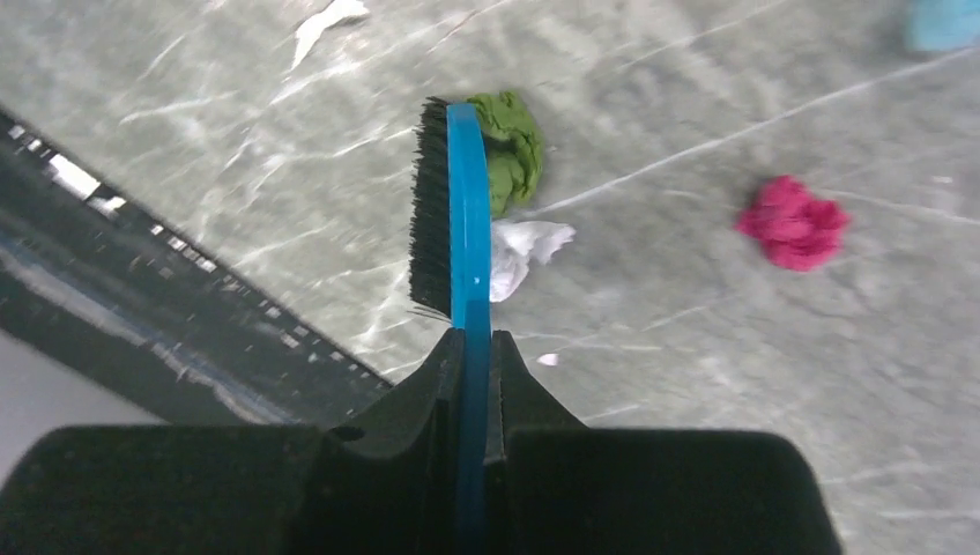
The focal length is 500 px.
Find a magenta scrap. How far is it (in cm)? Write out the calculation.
Position in the image: (795, 222)
Opposite edges: (756, 194), (832, 255)
Apparent span = √((832 − 756)² + (255 − 194)²) = 97 px
Physical span ≈ 3.9 cm
Distance = focal length × physical span ÷ apparent span = 500 × 3.9 ÷ 97 = 20.1 cm
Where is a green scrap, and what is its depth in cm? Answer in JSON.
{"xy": [507, 145], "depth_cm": 18.4}
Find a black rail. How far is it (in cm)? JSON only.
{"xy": [139, 266], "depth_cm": 23.9}
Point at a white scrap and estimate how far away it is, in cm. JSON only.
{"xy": [522, 248], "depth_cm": 22.0}
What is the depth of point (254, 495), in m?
0.031
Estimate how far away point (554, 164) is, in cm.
20.3
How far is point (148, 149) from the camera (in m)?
0.209
